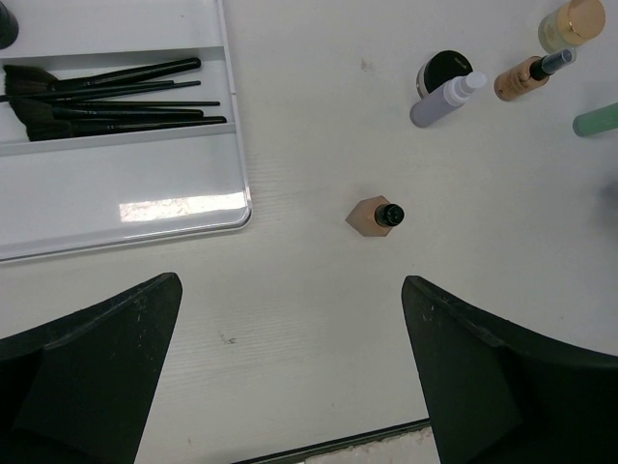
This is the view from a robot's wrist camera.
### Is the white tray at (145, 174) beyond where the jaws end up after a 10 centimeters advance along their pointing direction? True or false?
true

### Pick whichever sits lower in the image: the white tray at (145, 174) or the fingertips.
the fingertips

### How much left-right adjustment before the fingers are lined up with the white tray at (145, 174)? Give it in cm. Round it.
left 16

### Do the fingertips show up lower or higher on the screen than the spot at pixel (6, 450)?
higher

